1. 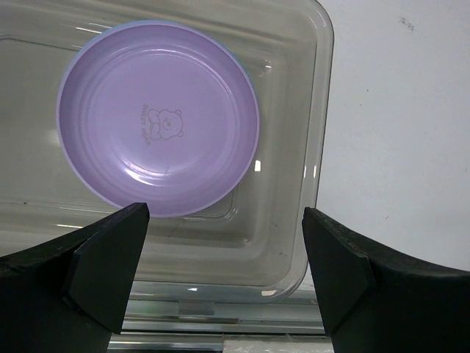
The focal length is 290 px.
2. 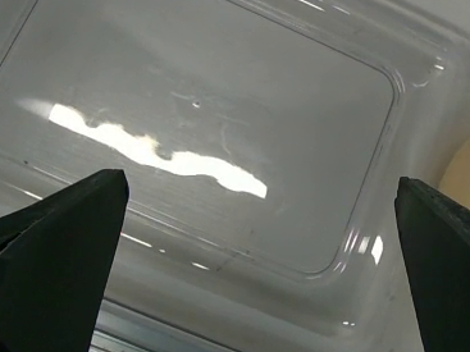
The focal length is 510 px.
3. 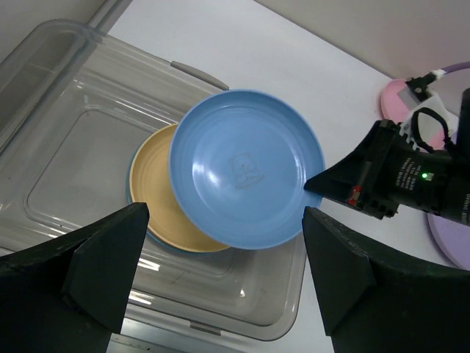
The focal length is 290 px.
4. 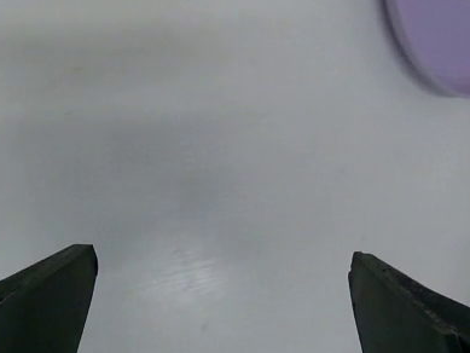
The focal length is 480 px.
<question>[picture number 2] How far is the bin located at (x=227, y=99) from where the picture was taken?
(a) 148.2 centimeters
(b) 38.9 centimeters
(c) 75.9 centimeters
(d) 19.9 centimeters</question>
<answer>b</answer>
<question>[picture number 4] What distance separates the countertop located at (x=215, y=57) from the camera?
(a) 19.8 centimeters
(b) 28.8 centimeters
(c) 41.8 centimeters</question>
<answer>b</answer>
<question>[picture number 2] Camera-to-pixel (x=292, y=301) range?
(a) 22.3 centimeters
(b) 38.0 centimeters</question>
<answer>b</answer>
